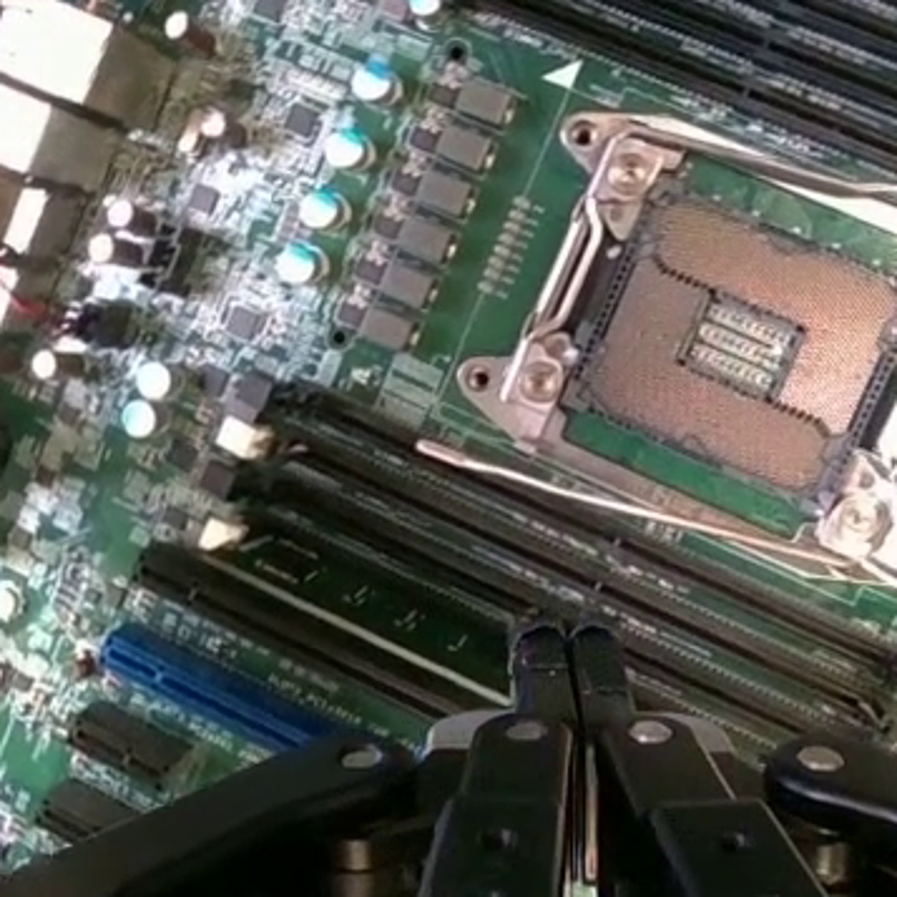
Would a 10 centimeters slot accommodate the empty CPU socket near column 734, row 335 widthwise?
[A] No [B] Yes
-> B
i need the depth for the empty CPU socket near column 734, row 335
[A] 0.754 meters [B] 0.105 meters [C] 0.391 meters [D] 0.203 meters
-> D
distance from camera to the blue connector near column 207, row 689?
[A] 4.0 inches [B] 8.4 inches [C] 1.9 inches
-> B
